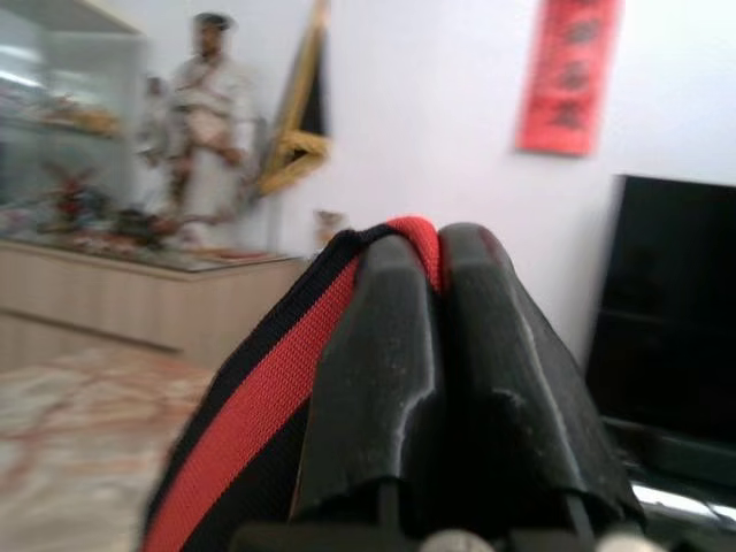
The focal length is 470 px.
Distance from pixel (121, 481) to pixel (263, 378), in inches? Just about 21.1 in.
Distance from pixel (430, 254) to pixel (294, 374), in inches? Just about 1.4 in.
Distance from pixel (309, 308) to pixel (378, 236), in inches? Just about 0.8 in.
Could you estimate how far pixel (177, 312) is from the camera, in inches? Looks like 36.9 in.
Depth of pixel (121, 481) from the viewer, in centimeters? Looks like 51.4 cm.
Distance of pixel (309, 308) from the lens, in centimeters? Around 9.3 cm.
